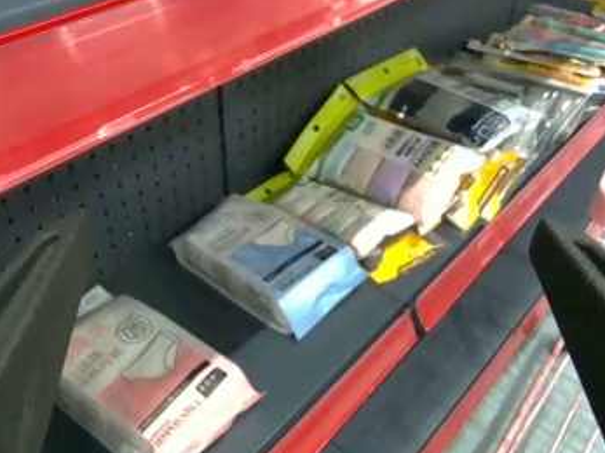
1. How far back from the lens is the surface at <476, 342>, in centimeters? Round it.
Around 108 cm.
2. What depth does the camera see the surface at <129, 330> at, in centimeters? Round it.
Its depth is about 55 cm.
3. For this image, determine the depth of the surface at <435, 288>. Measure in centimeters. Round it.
67 cm, roughly.
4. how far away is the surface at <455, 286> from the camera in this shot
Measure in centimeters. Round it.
Looks like 70 cm.
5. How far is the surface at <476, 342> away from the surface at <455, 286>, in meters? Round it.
My estimate is 0.43 m.
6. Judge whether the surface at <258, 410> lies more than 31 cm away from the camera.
Yes.
